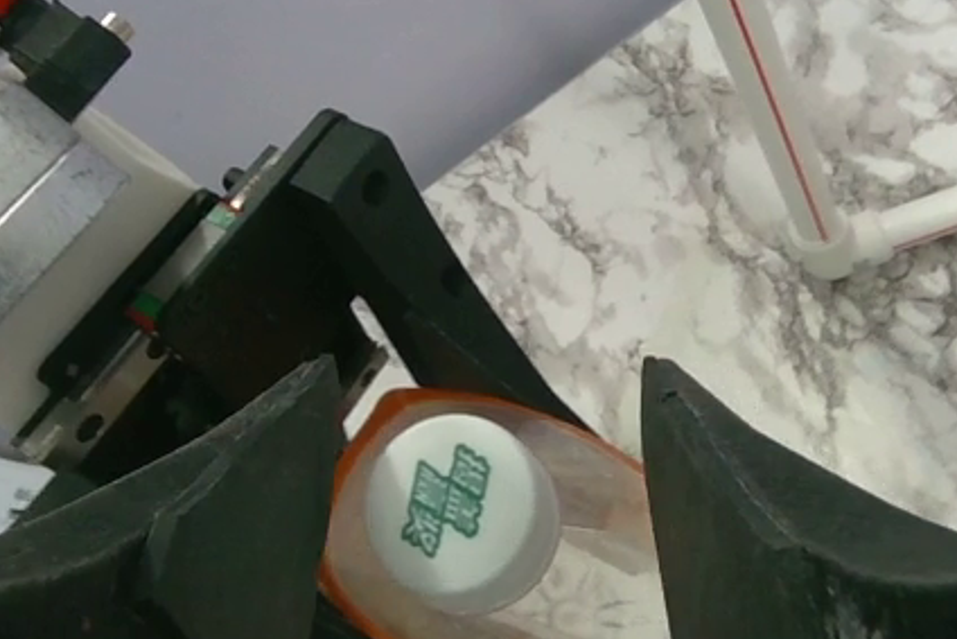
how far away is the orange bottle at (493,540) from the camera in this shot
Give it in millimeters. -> 145mm from the camera.
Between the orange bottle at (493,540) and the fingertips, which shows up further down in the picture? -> In the picture, the orange bottle at (493,540) appears further down.
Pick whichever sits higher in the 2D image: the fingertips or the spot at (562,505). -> The fingertips are higher in the 2D image.
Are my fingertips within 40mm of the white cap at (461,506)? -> Yes.
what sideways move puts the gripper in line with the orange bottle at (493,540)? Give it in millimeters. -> Roughly 1mm to the right.
